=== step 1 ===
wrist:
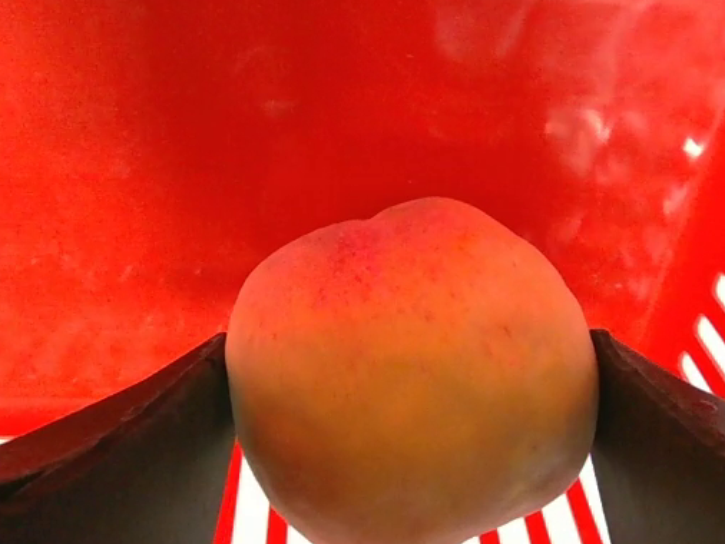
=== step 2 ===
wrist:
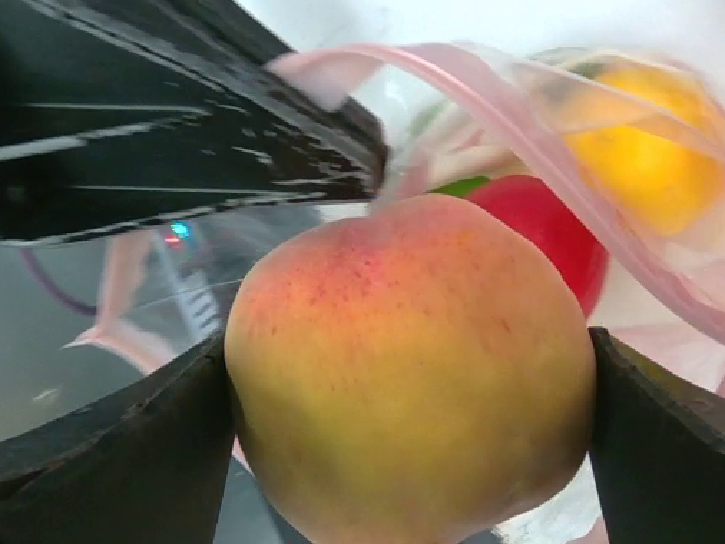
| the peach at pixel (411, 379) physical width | 72 mm |
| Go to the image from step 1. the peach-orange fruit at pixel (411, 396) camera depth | 105 mm |
